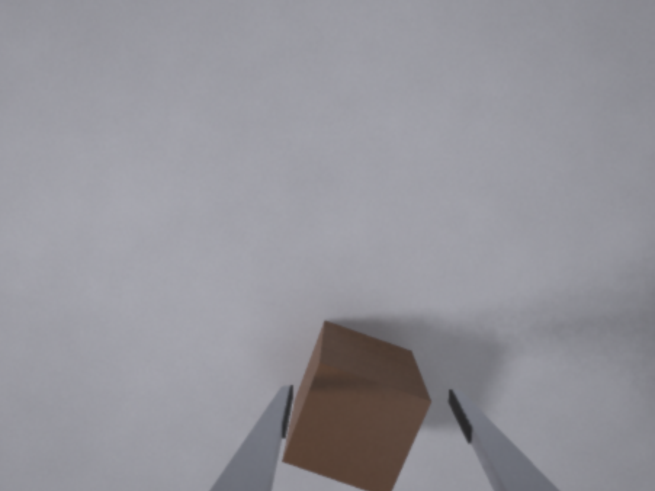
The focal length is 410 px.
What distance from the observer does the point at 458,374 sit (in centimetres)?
14.8

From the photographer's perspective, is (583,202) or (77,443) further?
(77,443)

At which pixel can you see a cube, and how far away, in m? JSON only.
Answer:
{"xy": [356, 410], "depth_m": 0.116}

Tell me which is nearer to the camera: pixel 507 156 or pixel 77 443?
pixel 507 156

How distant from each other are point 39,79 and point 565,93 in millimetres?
170

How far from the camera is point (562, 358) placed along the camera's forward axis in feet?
0.478

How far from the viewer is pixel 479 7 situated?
0.127 m

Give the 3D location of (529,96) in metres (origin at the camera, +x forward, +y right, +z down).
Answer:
(0.131, 0.064, -0.047)

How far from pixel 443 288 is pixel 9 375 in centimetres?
16.4

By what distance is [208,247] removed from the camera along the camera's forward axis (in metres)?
0.143

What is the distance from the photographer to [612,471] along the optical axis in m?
0.153

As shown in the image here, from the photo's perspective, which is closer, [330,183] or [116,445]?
[330,183]

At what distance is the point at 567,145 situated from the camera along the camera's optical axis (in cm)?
13.3

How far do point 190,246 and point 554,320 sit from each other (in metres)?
0.129

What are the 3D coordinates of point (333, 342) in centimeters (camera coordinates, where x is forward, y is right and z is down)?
(13.0, 0.2, 3.1)

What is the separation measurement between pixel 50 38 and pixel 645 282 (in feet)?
0.698

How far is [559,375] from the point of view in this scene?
0.482ft

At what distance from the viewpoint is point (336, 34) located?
13.0 cm
